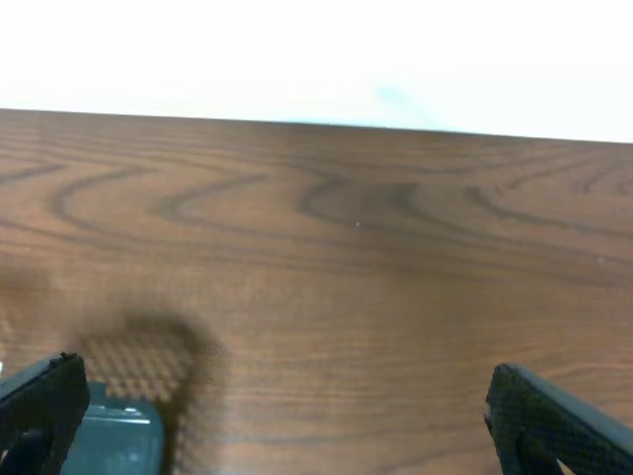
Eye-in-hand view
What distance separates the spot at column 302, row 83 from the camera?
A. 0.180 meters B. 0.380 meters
B
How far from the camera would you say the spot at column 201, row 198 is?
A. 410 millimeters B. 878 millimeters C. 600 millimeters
A
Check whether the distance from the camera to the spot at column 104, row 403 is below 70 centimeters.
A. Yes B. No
A
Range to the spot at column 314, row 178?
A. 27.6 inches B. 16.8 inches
B
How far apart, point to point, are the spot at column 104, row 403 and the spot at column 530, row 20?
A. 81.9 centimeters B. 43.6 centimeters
B
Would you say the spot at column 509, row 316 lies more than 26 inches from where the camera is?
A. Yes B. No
B
